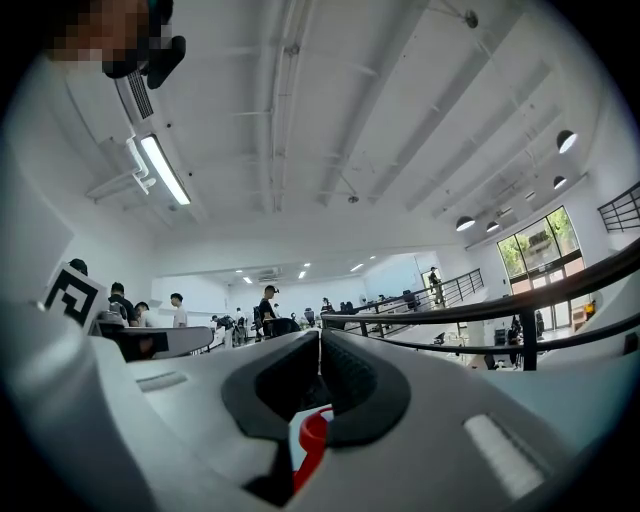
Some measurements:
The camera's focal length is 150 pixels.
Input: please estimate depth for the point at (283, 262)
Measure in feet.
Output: ~10.7 ft.
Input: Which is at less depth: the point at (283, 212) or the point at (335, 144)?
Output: The point at (335, 144).
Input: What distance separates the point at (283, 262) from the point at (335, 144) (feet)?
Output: ~8.5 ft.
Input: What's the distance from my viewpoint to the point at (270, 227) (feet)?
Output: ~11.3 ft.
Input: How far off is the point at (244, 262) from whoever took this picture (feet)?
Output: ~10.0 ft.
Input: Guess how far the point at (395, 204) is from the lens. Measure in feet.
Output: ~15.0 ft.
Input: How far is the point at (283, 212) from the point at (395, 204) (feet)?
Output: ~11.8 ft.
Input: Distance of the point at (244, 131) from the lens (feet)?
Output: ~5.6 ft.
